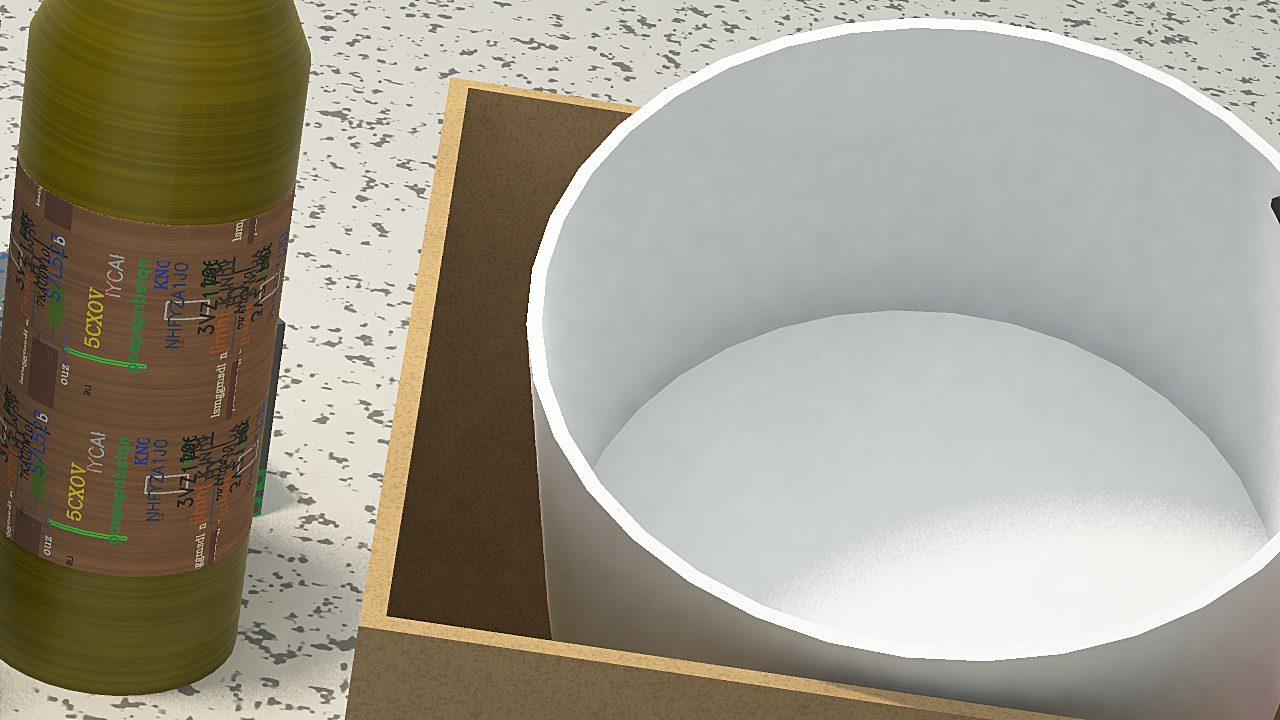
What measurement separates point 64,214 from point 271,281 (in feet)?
0.204

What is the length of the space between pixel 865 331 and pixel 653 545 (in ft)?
0.549

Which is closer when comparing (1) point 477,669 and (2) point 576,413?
(1) point 477,669

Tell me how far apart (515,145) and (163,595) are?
0.638ft

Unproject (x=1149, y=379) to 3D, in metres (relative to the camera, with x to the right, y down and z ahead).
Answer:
(0.117, 0.004, 0.841)

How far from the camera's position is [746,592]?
2.640 feet

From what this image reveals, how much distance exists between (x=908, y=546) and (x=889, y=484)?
0.058 feet

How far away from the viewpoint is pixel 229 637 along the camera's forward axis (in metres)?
1.058

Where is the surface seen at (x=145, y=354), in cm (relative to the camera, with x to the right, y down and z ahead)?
(-13.4, -0.1, 98.5)

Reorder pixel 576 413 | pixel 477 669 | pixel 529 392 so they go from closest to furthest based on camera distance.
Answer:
pixel 477 669
pixel 576 413
pixel 529 392

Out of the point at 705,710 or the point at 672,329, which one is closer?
the point at 705,710

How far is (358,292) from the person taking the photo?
1.281 m

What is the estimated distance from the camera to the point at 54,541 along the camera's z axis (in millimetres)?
1015

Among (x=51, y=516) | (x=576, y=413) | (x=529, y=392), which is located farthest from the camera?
(x=51, y=516)

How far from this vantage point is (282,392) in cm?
120.9

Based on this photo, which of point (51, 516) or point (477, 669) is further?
point (51, 516)

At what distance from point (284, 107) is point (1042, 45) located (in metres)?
0.259

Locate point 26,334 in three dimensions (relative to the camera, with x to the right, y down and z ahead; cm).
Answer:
(-16.8, -0.7, 99.6)

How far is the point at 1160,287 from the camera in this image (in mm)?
819

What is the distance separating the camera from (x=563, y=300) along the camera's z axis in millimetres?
767

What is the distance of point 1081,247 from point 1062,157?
0.089 ft

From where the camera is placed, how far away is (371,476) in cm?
116.9

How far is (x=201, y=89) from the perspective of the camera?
952 millimetres
